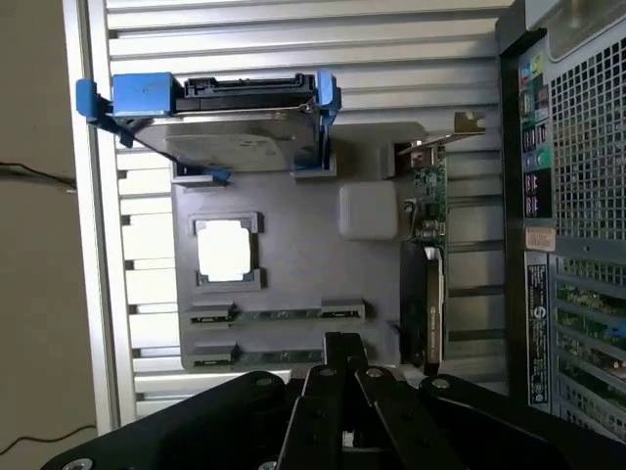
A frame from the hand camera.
Input: Estimate how far from the lens the spot at pixel column 405, row 138 is. In cm, please. Leave out the unit.
Output: 32.7
Input: Tell me the distance between the camera and the spot at pixel column 106, row 454. In cm, please. Leave out the unit.
Output: 7.4
Input: Pick the farther one: the spot at pixel column 588, row 173 or the spot at pixel column 271, row 50.
Output: spot at pixel column 271, row 50
